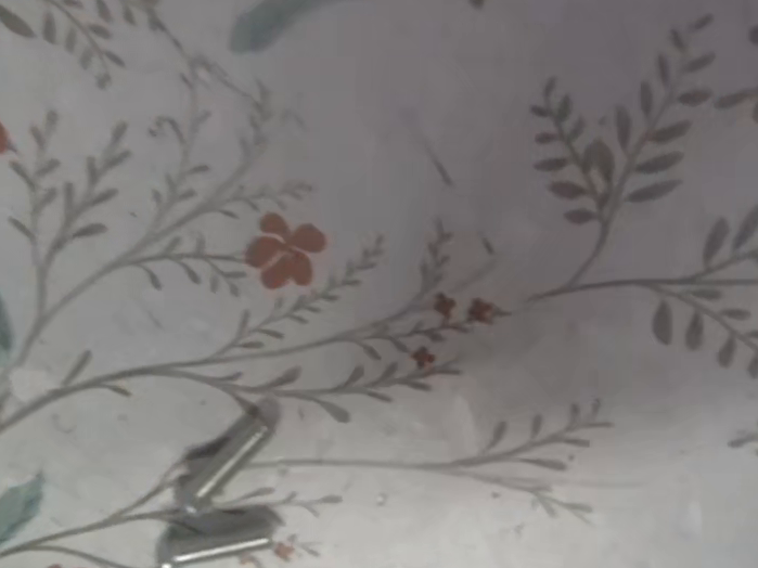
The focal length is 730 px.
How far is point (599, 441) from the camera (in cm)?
13.6
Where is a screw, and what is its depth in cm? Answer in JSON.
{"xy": [229, 453], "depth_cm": 14.5}
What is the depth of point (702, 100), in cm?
12.1
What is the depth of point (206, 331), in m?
0.145
